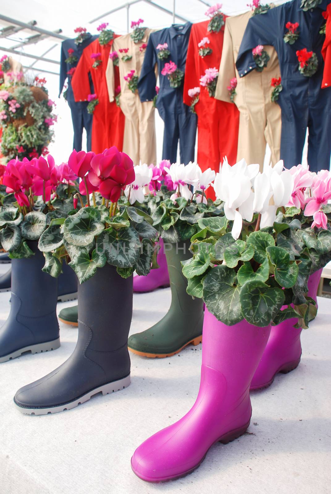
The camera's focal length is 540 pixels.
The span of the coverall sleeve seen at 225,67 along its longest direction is 0.56 metres.
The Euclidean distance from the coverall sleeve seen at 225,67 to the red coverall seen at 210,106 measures 0.31 metres.
